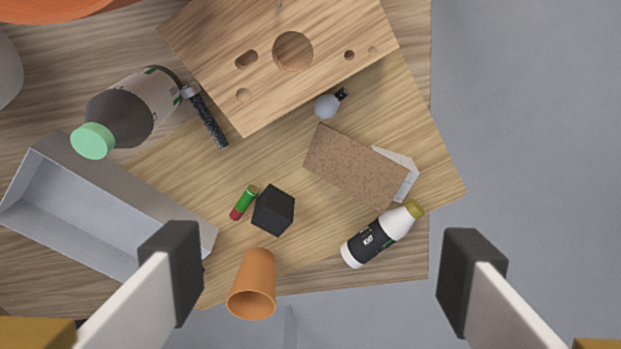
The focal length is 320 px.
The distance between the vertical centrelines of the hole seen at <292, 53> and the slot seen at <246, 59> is 4.7 cm.
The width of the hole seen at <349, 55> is 1.0 cm.
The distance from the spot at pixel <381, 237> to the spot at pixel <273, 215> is 16.8 cm.
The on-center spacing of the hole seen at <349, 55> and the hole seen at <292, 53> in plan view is 5.6 cm.
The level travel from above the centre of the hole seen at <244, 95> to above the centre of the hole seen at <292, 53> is 6.8 cm.
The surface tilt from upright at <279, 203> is 0 degrees.
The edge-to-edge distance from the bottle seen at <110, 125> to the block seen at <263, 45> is 4.9 cm.
